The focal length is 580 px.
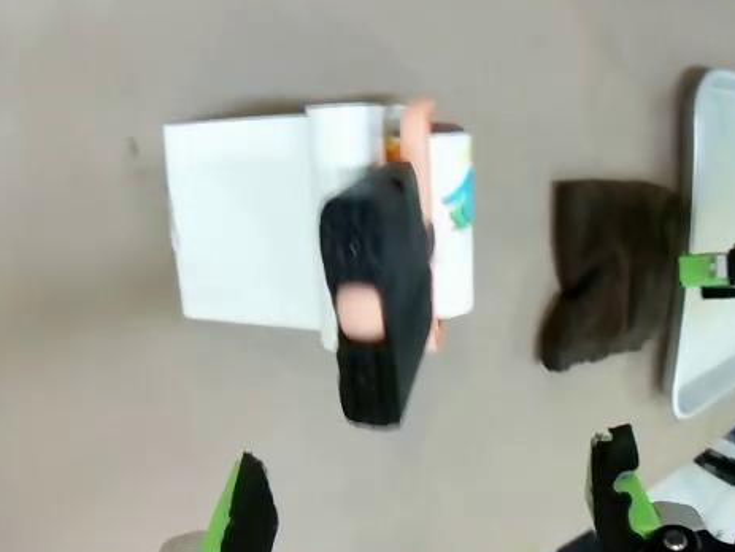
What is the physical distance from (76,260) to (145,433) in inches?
4.22

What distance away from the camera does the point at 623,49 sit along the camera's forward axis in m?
0.410

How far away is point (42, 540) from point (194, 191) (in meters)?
0.234

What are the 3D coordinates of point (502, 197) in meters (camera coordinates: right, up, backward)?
(0.092, 0.054, -0.384)

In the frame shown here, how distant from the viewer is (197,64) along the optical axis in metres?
0.274

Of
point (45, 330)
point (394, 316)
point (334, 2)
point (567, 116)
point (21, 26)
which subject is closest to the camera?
point (394, 316)

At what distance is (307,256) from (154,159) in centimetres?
9.6

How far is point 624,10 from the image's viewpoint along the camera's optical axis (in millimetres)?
402

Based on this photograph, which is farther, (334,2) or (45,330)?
(334,2)

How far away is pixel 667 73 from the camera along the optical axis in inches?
17.42

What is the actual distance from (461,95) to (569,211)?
126 mm

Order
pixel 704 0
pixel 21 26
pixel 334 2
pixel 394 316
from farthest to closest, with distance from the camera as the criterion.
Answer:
1. pixel 704 0
2. pixel 334 2
3. pixel 21 26
4. pixel 394 316

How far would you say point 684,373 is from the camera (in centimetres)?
56.3

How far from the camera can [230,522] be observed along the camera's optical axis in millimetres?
109

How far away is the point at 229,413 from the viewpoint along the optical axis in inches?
12.93

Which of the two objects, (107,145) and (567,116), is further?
(567,116)

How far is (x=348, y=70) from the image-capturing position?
1.023ft

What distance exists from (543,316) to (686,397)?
0.267 meters

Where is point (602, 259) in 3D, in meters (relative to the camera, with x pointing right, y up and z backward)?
(0.185, 0.013, -0.430)

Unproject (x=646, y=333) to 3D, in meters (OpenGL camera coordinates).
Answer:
(0.251, -0.052, -0.475)

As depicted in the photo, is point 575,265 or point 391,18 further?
point 575,265

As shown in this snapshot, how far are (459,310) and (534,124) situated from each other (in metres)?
0.159

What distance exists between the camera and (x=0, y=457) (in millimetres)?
268
